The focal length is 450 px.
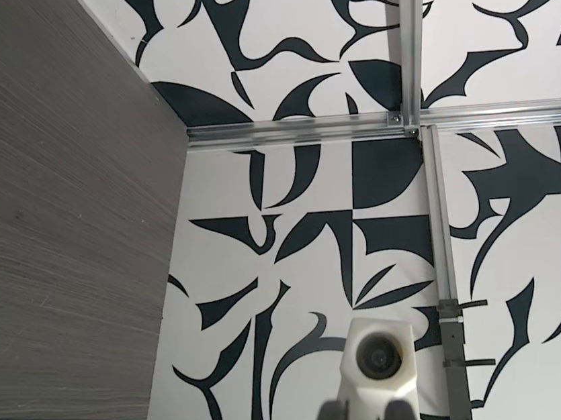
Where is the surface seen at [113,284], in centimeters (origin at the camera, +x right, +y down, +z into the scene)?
(-20.7, 8.7, 63.9)

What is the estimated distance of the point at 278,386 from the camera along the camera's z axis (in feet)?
2.43

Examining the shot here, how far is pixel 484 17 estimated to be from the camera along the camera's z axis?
584 millimetres

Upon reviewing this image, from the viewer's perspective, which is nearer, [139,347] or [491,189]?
[139,347]

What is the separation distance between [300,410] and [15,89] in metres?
0.55

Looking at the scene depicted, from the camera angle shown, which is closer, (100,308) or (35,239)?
(35,239)

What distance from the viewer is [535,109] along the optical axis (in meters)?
0.74

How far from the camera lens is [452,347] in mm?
659

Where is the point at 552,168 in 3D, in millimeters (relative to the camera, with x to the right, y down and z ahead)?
(483, -68, 724)

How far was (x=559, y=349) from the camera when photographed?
636mm

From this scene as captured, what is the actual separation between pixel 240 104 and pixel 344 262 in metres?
0.33

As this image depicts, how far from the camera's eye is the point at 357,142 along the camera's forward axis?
0.84 m

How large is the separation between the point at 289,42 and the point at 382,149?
0.27m

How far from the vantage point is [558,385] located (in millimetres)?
623

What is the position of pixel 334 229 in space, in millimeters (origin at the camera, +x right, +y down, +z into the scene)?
(103, 29, 800)

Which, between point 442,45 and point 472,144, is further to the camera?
point 472,144

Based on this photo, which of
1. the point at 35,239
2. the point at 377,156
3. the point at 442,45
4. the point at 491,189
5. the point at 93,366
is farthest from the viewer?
the point at 377,156

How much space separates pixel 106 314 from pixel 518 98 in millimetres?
723

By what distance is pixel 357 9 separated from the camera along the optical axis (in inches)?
23.77

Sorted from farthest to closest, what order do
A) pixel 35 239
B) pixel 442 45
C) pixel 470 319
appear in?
1. pixel 470 319
2. pixel 442 45
3. pixel 35 239

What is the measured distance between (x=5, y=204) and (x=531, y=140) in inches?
30.41

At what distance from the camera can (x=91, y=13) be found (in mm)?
615

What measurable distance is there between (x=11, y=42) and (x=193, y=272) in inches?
17.86
